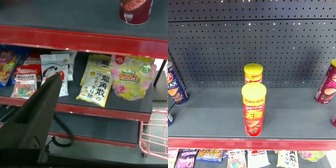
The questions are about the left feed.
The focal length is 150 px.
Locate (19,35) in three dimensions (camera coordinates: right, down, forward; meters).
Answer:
(-0.138, -0.106, 0.354)

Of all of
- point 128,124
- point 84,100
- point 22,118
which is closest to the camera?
point 22,118

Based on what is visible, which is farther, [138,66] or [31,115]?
[138,66]

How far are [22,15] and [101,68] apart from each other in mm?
449

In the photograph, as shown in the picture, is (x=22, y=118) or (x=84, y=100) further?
(x=84, y=100)

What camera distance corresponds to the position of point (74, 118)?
108.6 centimetres

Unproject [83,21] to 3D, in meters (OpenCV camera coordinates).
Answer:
(0.000, -0.132, 0.325)

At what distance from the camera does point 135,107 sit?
65.3 centimetres

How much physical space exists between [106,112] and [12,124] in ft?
2.034

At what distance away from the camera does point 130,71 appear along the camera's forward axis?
0.562 m

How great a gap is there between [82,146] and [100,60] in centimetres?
64.5

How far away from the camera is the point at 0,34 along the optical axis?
0.367m

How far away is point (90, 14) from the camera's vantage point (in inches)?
13.20

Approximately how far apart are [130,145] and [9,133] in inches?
40.74

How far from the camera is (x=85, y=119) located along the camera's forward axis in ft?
3.514

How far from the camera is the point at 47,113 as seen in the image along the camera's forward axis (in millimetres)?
101

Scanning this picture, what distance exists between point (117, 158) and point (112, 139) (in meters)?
0.155

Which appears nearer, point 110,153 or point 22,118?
point 22,118

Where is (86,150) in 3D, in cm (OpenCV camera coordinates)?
(1.8, 46.2, 107.2)

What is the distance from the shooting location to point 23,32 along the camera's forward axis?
1.142ft

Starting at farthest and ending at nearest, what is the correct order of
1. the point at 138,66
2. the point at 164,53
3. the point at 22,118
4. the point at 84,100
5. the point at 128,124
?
the point at 128,124, the point at 84,100, the point at 138,66, the point at 164,53, the point at 22,118

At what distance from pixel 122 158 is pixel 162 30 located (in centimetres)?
96.4

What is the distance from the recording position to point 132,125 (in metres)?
0.990
